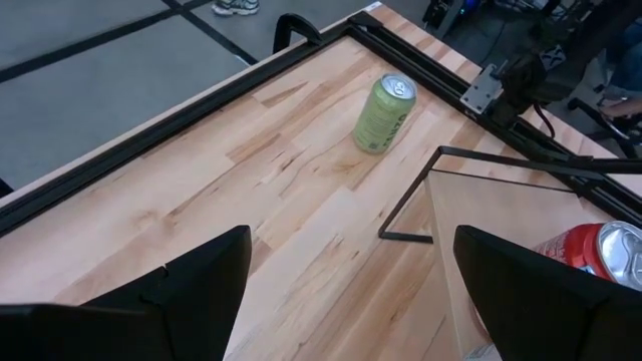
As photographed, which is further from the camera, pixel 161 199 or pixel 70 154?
pixel 70 154

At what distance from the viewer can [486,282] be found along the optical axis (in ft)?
0.294

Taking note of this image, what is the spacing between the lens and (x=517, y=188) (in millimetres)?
370

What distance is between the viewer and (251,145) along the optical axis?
50.0 cm

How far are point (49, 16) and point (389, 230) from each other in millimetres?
2110

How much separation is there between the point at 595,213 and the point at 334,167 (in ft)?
1.692

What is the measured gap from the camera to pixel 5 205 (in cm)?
35.7

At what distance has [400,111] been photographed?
0.460 meters

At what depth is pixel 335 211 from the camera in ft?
1.558

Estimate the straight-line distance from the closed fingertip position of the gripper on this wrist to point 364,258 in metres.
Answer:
0.350

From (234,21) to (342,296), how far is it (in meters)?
2.055

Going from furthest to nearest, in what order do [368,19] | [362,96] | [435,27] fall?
[435,27] → [368,19] → [362,96]

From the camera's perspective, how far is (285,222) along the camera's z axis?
447mm

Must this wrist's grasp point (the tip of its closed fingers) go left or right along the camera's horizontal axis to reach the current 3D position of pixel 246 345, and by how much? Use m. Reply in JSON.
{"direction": "left", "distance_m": 0.096}

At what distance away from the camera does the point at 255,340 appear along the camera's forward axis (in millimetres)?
360

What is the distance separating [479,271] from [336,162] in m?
0.437

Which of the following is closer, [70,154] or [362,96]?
[362,96]

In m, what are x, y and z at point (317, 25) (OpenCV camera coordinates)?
(-0.045, -1.084, 2.212)

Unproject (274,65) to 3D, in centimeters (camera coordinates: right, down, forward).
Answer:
(-9.1, -21.7, 59.6)

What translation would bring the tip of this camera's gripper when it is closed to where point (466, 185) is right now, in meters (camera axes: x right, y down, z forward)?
(0.146, -0.018, 0.245)

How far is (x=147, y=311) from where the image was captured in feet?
0.180

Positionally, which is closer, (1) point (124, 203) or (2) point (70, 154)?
(1) point (124, 203)

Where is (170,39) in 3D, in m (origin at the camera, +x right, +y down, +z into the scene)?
(-0.848, -0.796, 1.776)

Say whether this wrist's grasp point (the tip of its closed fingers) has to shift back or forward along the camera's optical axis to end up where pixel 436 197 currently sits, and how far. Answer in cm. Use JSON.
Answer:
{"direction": "forward", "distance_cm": 22.8}

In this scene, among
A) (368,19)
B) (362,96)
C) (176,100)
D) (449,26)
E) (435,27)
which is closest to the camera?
(362,96)

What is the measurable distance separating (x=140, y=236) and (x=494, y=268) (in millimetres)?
405

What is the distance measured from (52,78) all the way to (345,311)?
5.773 feet
